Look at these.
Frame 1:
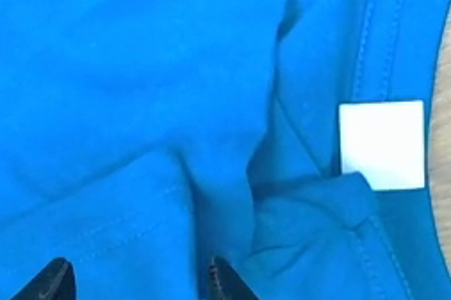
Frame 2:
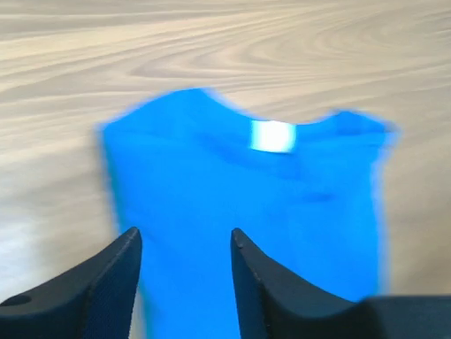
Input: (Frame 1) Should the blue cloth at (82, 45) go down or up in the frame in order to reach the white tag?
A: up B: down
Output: B: down
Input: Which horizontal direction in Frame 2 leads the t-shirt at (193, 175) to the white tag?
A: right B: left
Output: A: right
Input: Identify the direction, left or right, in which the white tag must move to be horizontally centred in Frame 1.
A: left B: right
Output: A: left
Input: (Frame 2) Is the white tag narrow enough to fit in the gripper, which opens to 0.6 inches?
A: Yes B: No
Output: B: No
